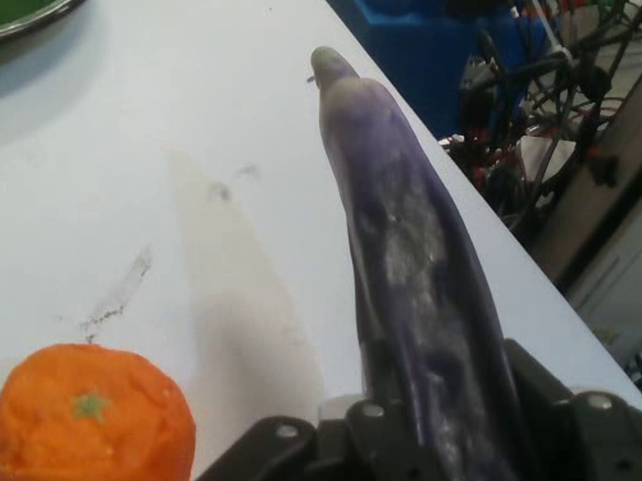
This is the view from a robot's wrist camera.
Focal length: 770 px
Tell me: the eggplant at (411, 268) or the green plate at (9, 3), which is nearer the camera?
the eggplant
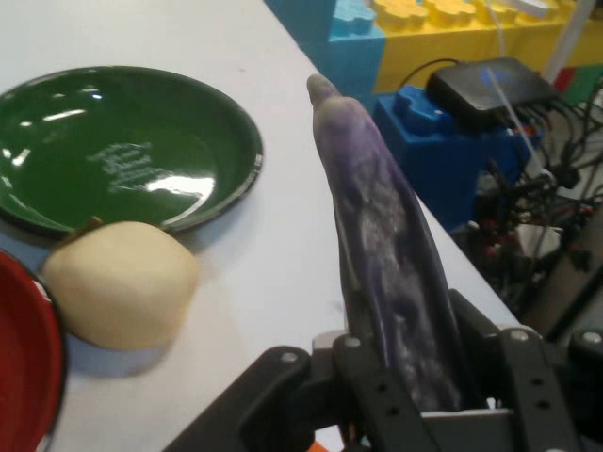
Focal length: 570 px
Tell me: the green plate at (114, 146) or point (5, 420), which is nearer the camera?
point (5, 420)
